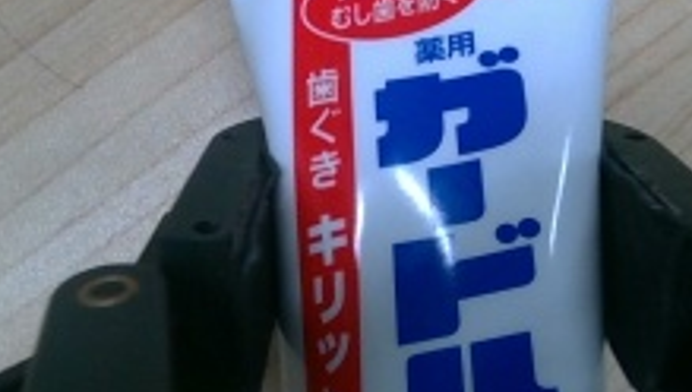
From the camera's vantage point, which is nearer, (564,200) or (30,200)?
(564,200)

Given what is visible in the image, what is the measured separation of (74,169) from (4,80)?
1.9 cm

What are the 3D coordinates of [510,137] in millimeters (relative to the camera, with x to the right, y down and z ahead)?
(19, -7, 78)

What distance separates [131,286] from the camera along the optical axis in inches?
2.69

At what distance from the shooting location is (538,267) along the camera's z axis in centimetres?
7.8

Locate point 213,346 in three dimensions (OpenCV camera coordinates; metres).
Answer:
(-0.014, 0.016, 0.074)

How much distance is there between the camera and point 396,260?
3.04 inches

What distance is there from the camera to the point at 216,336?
2.87 inches

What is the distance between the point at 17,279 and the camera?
0.361 ft

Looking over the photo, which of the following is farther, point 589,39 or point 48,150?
point 48,150

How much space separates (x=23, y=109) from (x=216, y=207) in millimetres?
55

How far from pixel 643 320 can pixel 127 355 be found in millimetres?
54

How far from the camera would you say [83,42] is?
111mm

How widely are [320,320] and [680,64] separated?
76 mm

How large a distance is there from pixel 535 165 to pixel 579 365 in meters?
0.023

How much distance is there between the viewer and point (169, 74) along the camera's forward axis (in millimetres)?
111

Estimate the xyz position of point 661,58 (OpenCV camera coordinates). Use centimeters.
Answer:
(5.2, -2.3, 11.1)

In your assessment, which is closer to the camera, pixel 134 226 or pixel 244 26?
pixel 244 26

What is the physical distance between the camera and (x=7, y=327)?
0.110m

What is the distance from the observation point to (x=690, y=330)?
72mm

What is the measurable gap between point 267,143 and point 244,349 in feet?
0.083
